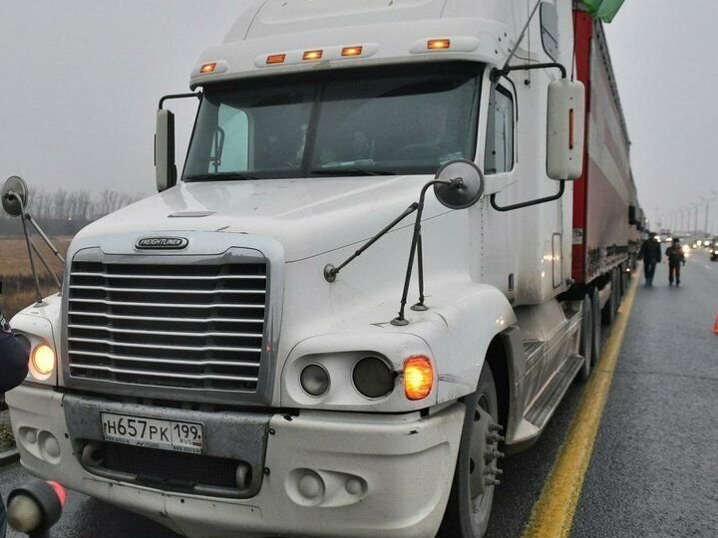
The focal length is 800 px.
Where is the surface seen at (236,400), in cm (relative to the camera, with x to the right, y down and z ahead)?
(-52, 56, 335)

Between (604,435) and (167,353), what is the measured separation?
14.8 ft

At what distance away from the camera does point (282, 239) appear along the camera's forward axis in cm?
344

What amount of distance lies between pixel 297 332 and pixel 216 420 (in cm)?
51

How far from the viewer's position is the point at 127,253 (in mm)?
3570

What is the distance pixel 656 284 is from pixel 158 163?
25.8 metres

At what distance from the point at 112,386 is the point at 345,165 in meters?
1.90

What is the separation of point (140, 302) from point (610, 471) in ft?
12.3

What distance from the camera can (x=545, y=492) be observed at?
17.1ft

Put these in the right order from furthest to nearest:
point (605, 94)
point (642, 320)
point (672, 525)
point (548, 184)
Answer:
point (642, 320) → point (605, 94) → point (548, 184) → point (672, 525)

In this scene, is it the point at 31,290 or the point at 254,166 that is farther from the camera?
the point at 31,290

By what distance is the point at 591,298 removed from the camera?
965 cm

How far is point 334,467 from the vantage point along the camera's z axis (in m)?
3.27

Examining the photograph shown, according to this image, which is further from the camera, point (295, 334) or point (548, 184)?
point (548, 184)

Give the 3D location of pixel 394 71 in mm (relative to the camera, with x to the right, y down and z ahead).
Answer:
(210, -1196, 4857)

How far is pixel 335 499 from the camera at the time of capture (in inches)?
131

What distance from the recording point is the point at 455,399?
358cm

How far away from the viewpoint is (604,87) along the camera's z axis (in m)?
10.8

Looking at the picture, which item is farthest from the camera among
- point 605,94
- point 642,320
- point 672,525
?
point 642,320

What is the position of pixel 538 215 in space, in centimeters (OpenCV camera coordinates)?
(129, -38, 588)

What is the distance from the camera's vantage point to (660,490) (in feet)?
17.6

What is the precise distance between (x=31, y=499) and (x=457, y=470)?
258 cm

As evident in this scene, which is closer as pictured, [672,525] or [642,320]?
[672,525]
